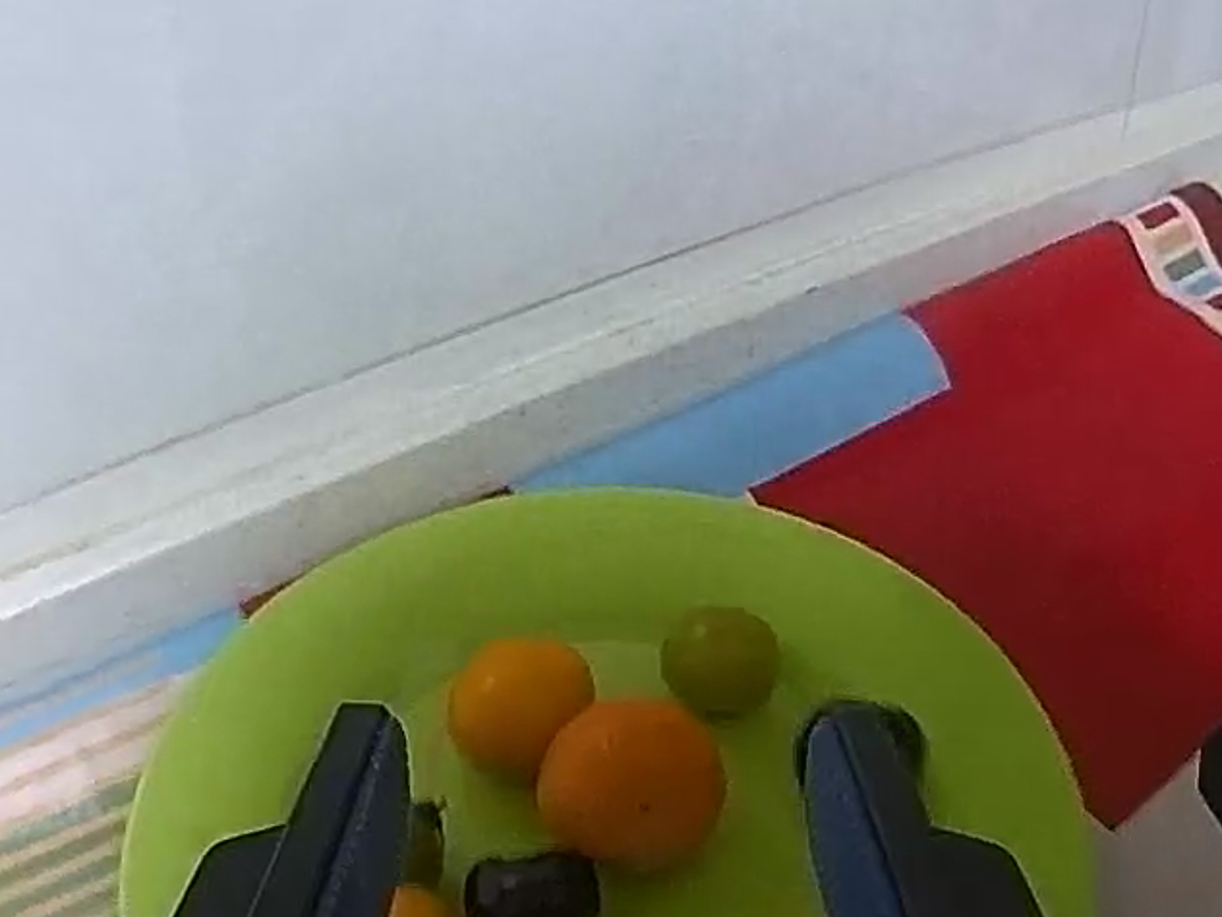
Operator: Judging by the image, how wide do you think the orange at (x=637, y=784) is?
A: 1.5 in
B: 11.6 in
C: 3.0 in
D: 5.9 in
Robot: A
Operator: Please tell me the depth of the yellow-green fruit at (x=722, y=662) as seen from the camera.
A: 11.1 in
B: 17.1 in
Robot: A
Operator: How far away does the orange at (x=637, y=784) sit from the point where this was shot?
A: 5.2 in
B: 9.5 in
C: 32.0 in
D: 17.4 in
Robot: B
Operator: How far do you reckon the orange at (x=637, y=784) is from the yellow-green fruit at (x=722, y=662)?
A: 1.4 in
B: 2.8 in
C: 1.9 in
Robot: C
